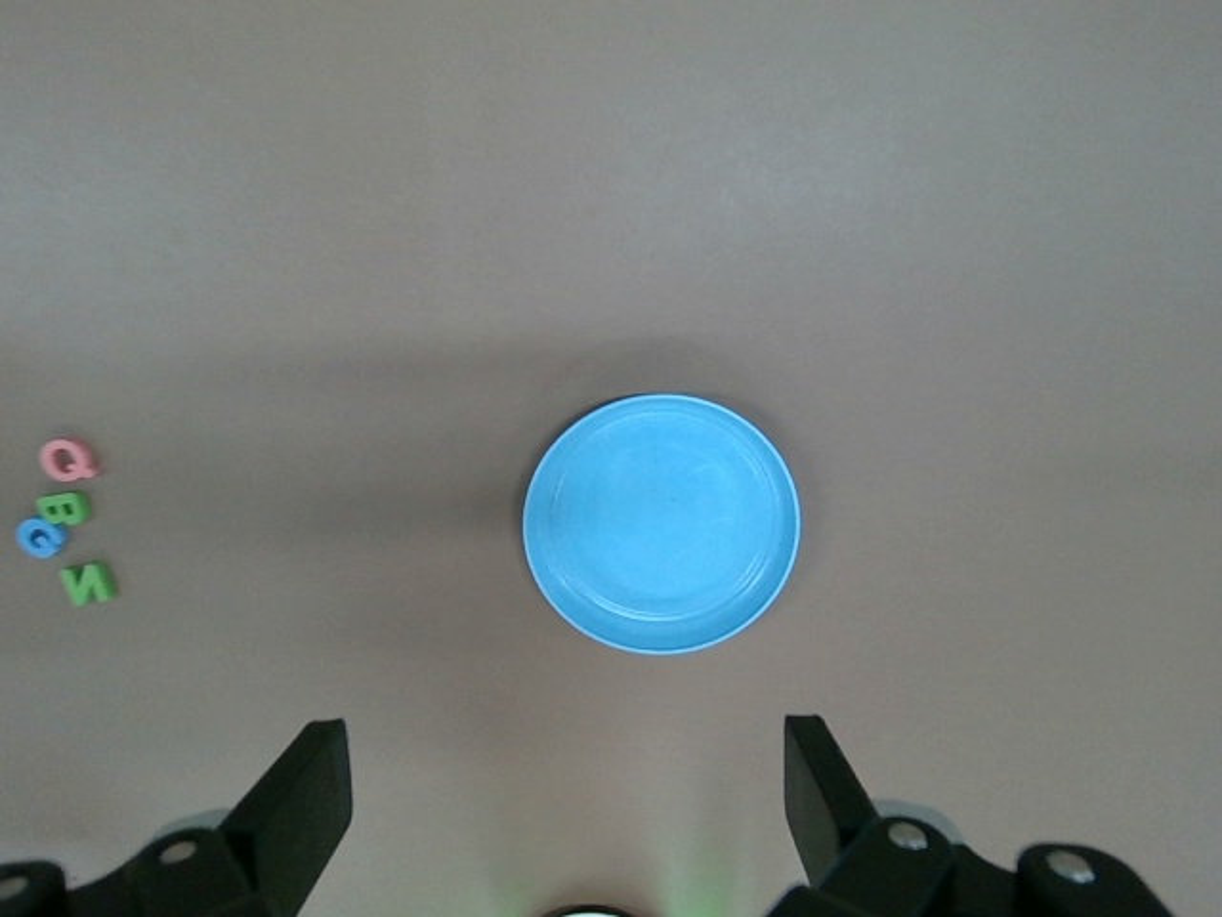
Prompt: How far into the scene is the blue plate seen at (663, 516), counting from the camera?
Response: 54.2 cm.

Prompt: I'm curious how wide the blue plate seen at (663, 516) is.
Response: 19.5 cm.

